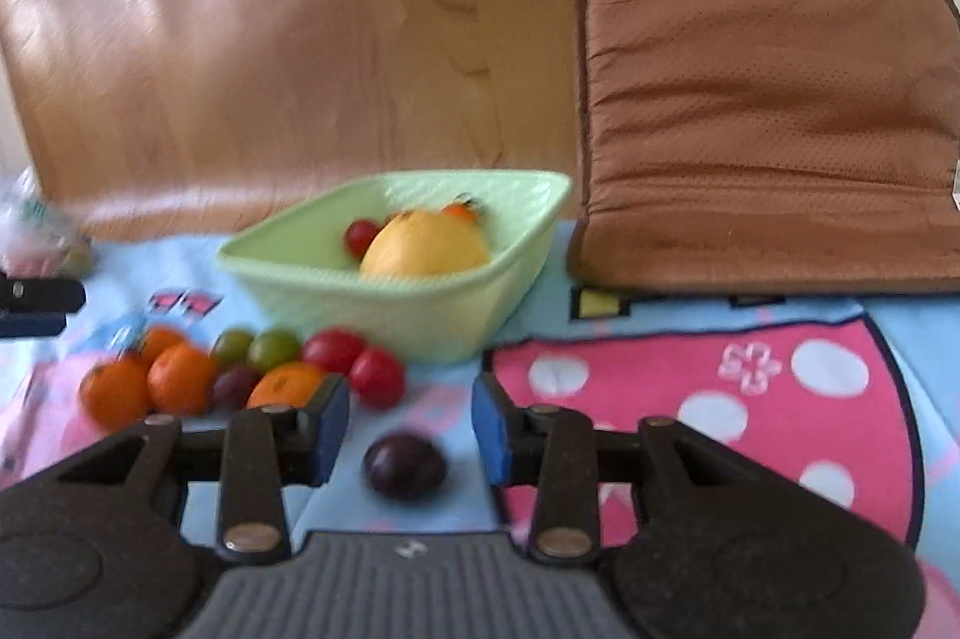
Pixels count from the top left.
[request] In this image, which is closer: the brown cushion near <773, 95> or the orange tomato near <181, 377>?
[reply] The orange tomato.
